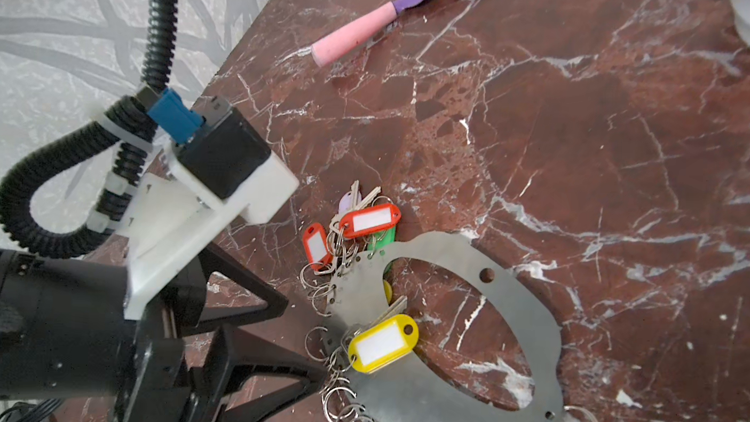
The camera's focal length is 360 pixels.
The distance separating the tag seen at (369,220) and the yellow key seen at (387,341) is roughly 3.5 inches.
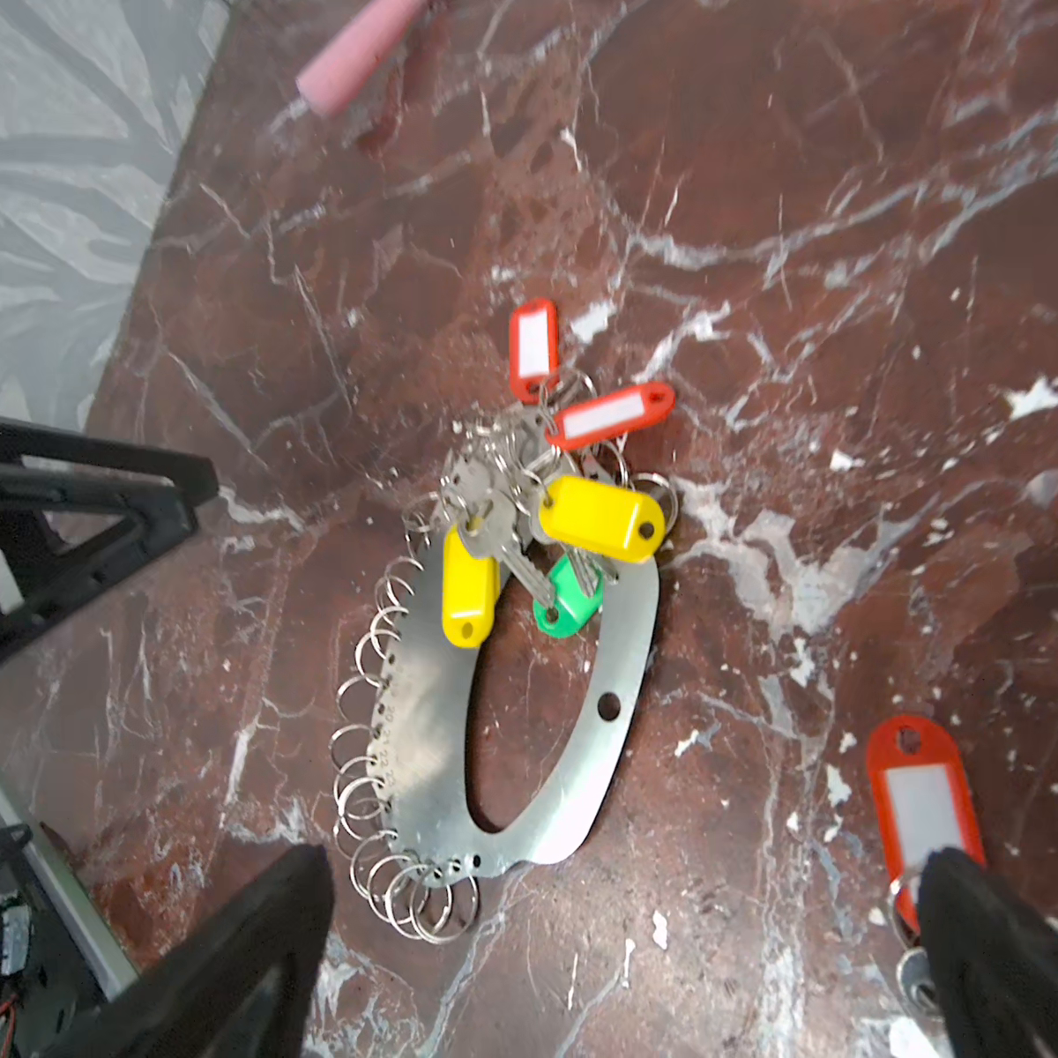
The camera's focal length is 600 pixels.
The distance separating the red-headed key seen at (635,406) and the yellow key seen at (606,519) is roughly 1.6 inches.
